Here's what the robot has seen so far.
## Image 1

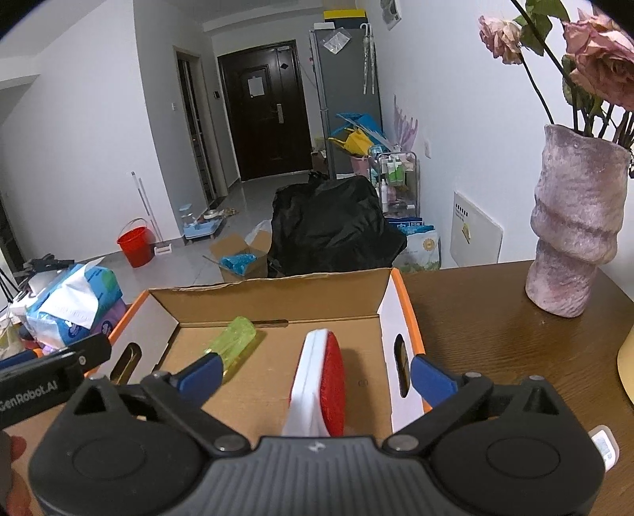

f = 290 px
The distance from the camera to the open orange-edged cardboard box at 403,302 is 28 cm.
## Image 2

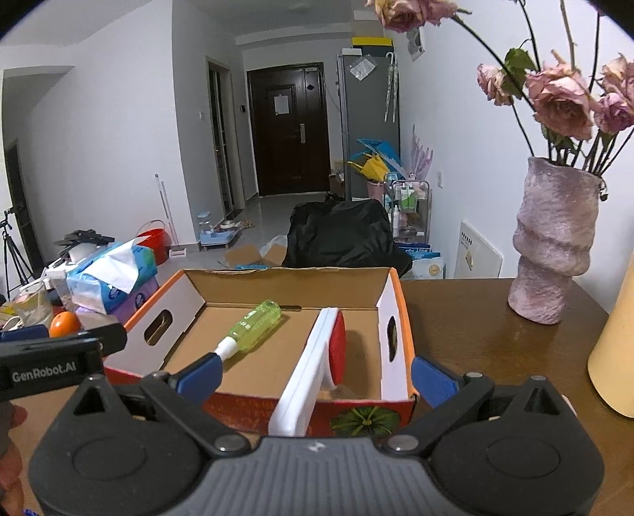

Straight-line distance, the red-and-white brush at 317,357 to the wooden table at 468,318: 28 cm.
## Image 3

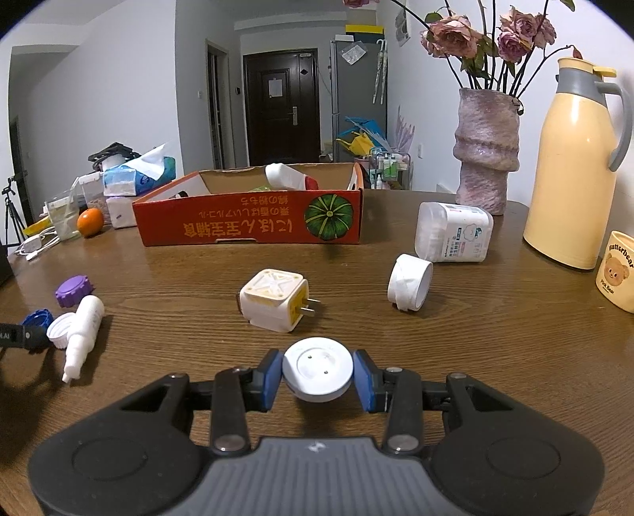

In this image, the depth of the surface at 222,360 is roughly 21 cm.
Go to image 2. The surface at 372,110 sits 242 cm from the camera.
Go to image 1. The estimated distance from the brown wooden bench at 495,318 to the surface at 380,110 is 267 cm.
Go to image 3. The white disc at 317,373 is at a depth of 13 cm.
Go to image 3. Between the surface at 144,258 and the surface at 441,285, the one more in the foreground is the surface at 441,285.
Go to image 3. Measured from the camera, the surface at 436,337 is 22 cm away.
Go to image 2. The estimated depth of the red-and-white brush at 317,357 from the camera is 23 cm.
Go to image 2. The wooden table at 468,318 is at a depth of 40 cm.
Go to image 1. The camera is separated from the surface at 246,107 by 375 cm.
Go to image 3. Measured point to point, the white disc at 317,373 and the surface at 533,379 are 17 cm apart.
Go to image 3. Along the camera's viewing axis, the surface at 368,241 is 38 cm out.
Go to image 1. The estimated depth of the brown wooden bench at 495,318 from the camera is 33 cm.
